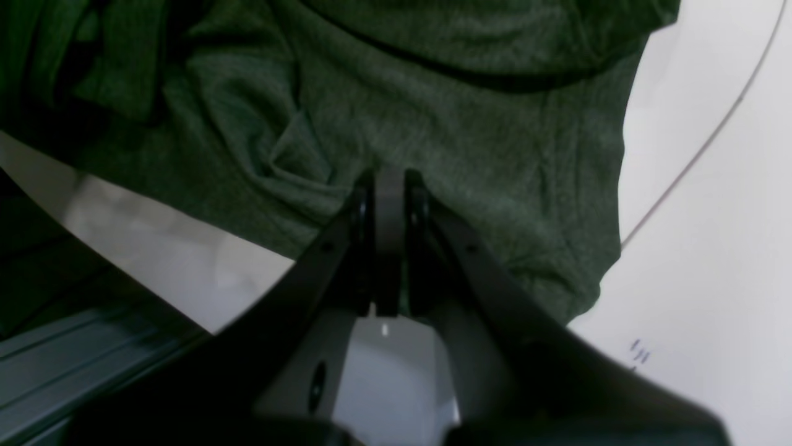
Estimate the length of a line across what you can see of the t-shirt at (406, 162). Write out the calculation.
Physical size: about 26.6 cm
Edge pixels: (65, 162), (621, 162)
Size in the image = 621 - 65 = 556 px
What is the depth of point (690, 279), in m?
0.14
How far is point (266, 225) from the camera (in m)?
0.16
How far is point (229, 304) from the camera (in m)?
0.19
